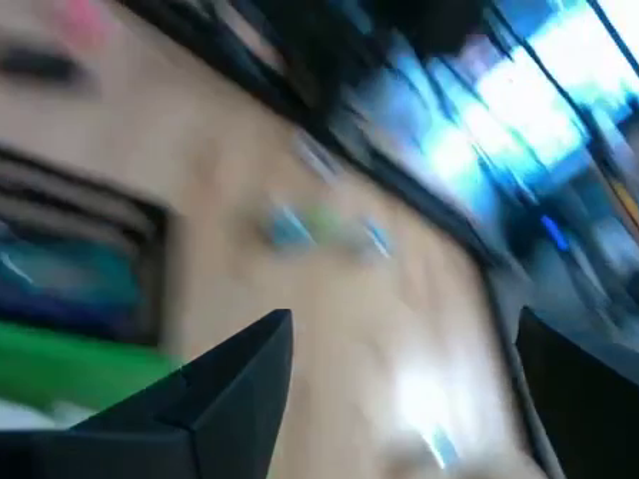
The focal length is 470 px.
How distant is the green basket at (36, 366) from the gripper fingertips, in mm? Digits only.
208
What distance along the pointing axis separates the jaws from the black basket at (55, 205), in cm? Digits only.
18.2
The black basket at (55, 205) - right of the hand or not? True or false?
false
